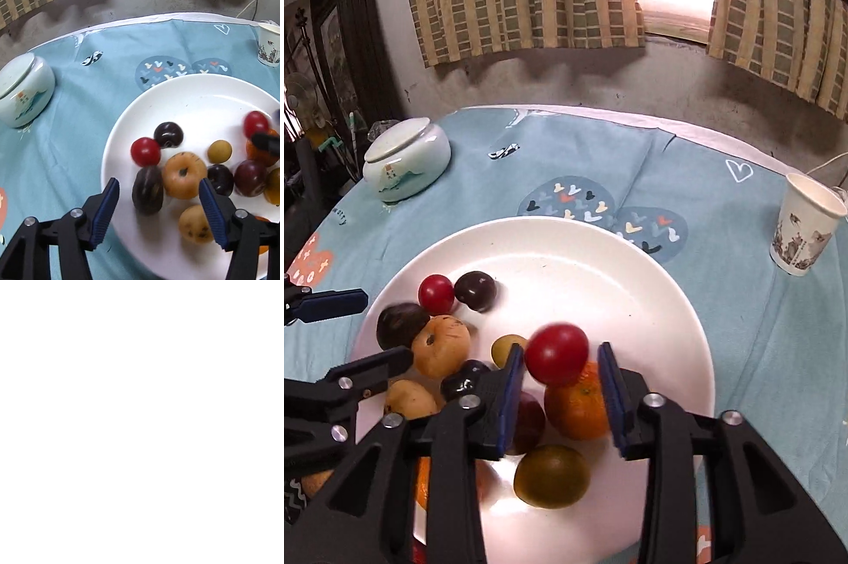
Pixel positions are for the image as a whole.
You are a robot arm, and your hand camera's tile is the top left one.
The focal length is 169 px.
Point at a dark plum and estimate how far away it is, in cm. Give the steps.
Position in the image: (147, 193)
Opposite edges: (132, 191), (163, 191)
Span in pixels = 163 - 132 = 31 px
Actual span ≈ 2.7 cm
Distance from the camera = focal length * actual span / span in pixels = 169 * 2.7 / 31 = 14.7 cm
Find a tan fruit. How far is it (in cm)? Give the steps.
Position in the image: (183, 179)
Opposite edges: (172, 197), (194, 153)
Span in pixels = sqrt((194 - 172)^2 + (197 - 153)^2) = 49 px
Actual span ≈ 4.6 cm
Distance from the camera = focal length * actual span / span in pixels = 169 * 4.6 / 49 = 15.9 cm
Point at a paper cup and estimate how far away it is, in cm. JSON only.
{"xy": [272, 46], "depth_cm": 23.6}
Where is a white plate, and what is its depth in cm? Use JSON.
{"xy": [213, 92], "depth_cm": 21.9}
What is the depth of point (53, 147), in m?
0.20
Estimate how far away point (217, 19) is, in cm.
35.7
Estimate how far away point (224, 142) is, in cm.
17.0
